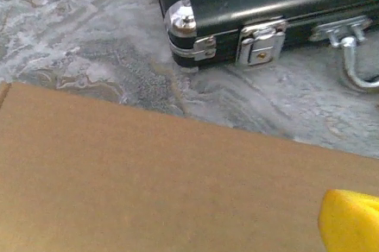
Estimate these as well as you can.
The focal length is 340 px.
Q1. can u tell if the silver case latch at pixel (261, 42) is left or right of gripper
A1. right

Q2. Along the gripper's pointing direction, how far is the fingertip plane from the silver case latch at pixel (261, 42) (cm)?
A2. 11.9

